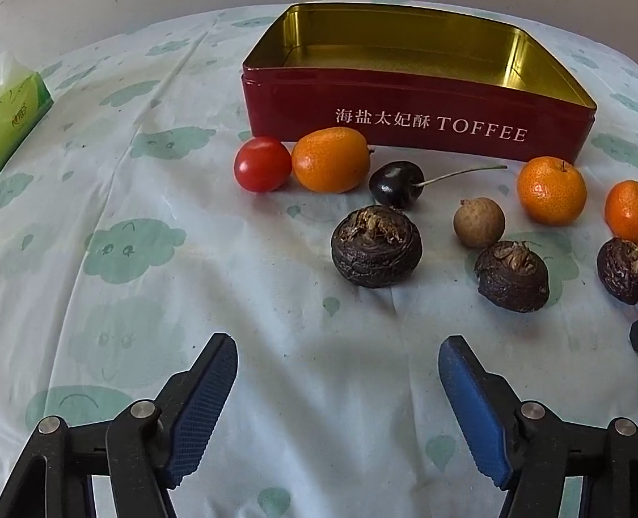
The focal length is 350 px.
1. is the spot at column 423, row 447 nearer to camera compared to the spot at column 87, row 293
Yes
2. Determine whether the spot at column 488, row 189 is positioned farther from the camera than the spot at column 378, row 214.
Yes
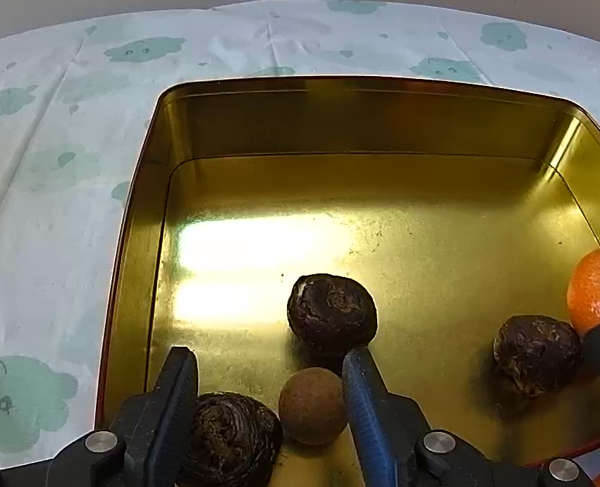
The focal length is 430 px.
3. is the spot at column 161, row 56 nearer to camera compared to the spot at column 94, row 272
No
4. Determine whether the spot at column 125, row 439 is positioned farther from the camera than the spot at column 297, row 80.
No
